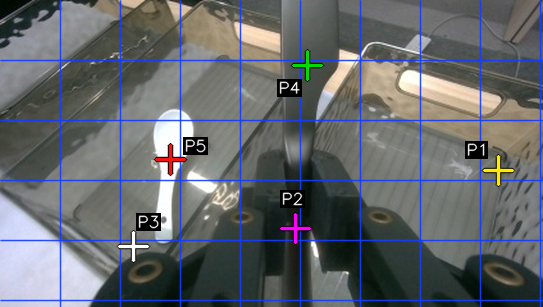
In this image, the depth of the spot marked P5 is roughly 10.9 in.
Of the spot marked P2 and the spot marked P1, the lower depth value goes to the spot marked P2.
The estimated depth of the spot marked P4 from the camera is 3.1 in.
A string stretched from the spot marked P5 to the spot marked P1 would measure 12.2 in.
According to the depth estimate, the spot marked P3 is 9.8 in from the camera.
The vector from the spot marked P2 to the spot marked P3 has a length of 8.5 in.
